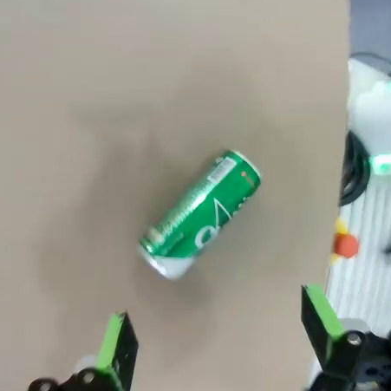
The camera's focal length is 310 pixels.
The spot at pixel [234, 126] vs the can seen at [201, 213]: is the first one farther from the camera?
yep
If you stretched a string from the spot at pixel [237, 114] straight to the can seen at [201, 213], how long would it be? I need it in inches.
5.1 in
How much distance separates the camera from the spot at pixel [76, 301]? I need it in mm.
306 mm
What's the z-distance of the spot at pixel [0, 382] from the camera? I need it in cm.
28.1 cm
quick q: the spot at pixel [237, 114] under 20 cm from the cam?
nope
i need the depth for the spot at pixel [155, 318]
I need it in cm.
32.6 cm
